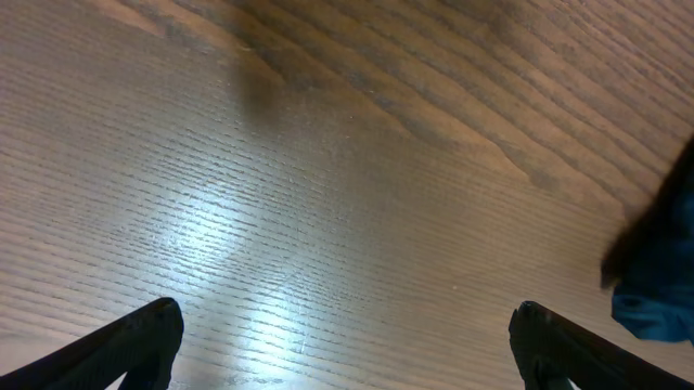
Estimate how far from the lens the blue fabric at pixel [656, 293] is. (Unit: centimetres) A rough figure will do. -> Roughly 24 cm
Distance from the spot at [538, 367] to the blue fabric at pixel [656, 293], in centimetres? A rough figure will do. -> Roughly 23 cm
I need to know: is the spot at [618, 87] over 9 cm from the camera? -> Yes
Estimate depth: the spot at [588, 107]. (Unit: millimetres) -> Roughly 215 mm
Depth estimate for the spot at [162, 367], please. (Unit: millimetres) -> Roughly 86 mm
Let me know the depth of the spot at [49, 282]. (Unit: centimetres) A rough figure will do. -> Roughly 19 cm
